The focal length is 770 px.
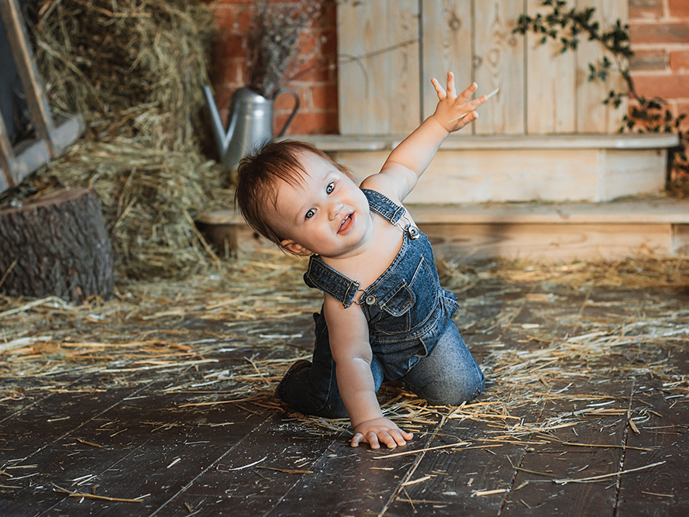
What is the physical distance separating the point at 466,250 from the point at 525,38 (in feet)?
3.54

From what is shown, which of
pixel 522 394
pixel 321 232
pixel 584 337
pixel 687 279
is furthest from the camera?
pixel 687 279

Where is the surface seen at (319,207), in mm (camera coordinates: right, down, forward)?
(-49, -101, 1518)

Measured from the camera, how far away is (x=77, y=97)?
3.60m

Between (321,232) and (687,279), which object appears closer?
(321,232)

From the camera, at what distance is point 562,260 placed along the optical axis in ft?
10.8

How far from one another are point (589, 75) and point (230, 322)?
210cm

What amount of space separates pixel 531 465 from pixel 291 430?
51 cm

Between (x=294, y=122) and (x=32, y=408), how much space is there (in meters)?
2.48

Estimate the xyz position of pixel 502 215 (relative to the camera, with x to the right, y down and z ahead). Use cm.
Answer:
(67, -18, 325)

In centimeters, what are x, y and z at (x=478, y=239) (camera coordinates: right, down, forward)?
(59, -8, 335)

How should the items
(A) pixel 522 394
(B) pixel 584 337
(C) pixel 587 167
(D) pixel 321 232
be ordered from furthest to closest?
(C) pixel 587 167, (B) pixel 584 337, (A) pixel 522 394, (D) pixel 321 232

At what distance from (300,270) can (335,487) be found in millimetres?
2070

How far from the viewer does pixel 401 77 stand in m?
3.72

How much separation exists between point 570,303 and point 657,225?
784mm

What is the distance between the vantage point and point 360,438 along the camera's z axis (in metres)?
1.51

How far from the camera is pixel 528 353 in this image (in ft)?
6.90

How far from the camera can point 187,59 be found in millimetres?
3704

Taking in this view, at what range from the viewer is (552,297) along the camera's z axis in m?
2.78

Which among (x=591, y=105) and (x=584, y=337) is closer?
(x=584, y=337)

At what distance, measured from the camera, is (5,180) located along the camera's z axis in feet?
9.88

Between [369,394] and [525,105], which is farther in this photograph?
[525,105]

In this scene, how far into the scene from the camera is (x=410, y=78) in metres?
3.71
